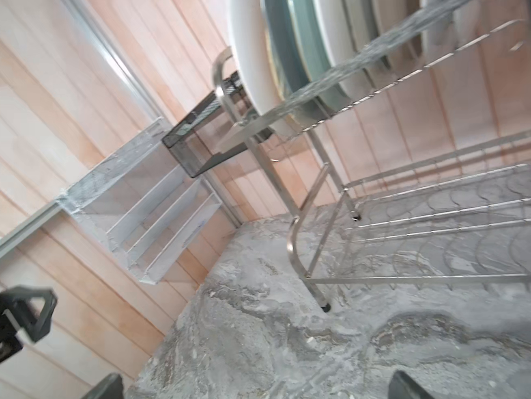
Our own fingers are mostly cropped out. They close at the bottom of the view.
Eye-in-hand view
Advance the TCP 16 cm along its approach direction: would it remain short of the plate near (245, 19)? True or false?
True.

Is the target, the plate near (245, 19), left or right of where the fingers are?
Left, that's it.

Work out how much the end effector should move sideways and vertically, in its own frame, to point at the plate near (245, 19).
Go 1.5 cm to the left and 14.6 cm up.

